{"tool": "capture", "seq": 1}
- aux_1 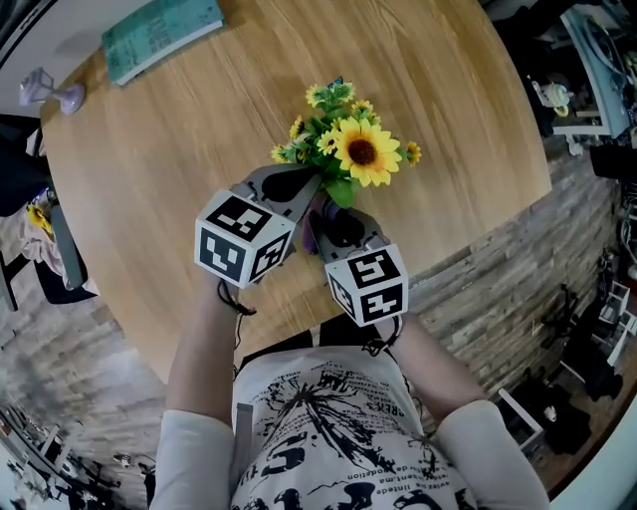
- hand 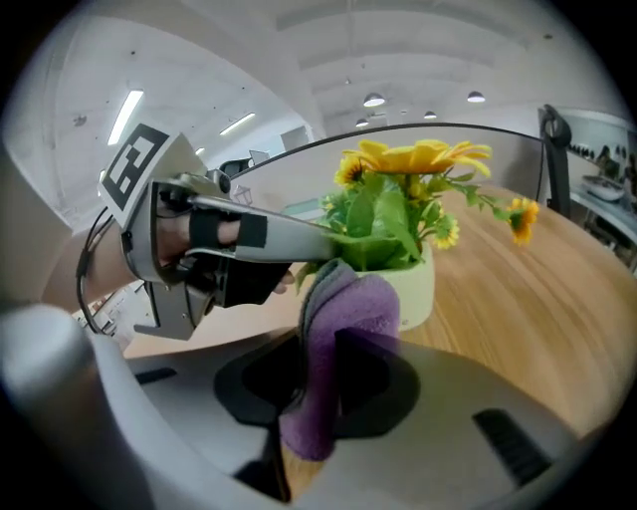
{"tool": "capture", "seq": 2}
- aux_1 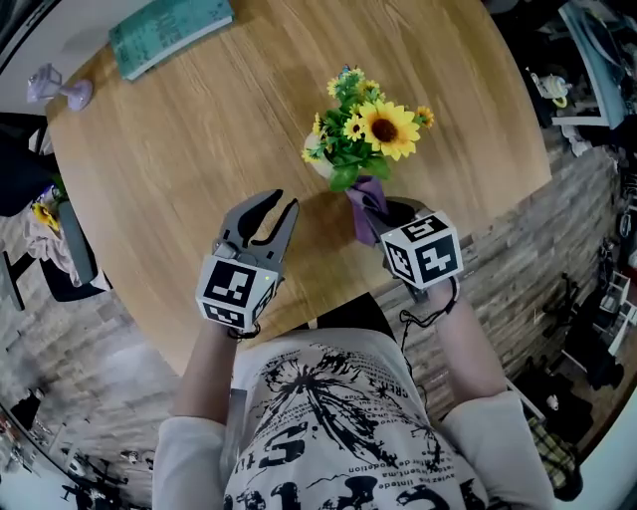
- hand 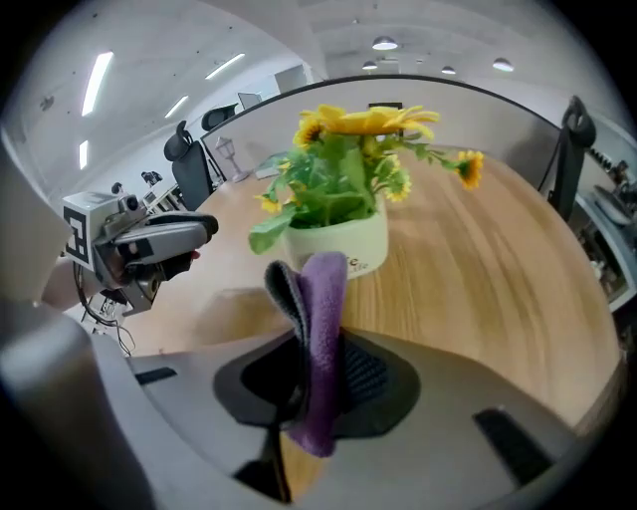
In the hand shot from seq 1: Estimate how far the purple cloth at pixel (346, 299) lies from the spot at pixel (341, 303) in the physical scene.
0.4 cm.
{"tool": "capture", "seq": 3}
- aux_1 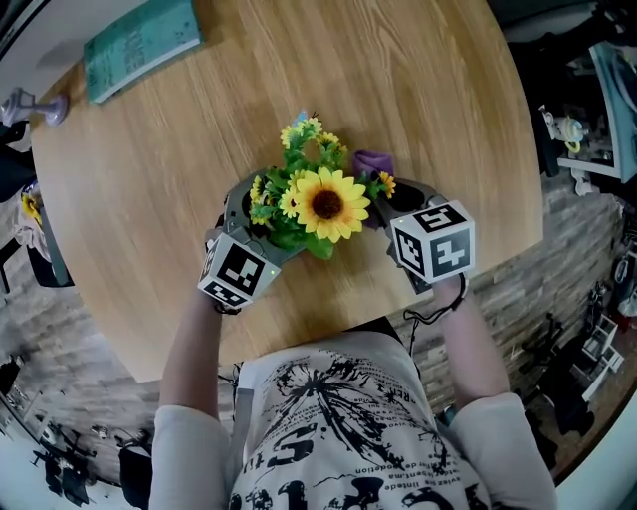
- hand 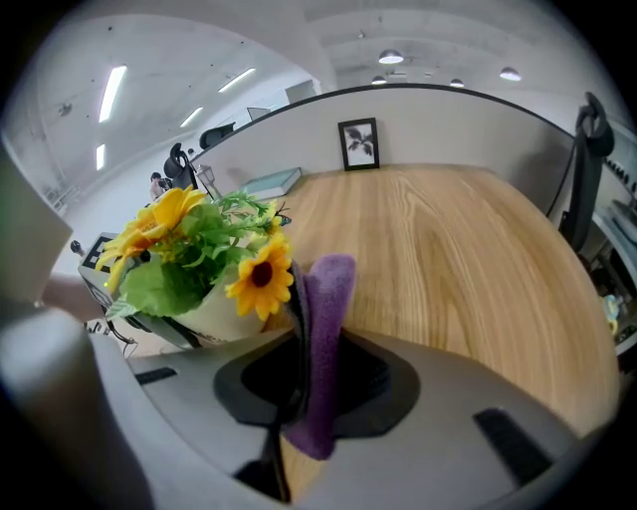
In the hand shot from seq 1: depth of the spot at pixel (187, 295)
8.1 cm.
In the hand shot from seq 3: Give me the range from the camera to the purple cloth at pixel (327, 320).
8.8 cm.
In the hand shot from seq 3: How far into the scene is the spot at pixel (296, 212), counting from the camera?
33.2 cm.
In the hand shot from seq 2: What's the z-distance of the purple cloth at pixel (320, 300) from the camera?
9.5 cm.
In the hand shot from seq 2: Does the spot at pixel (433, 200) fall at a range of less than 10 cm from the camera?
No.
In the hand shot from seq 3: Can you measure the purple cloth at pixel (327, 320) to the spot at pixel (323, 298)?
1.4 cm.
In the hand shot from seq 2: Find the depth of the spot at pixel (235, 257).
24.7 cm.
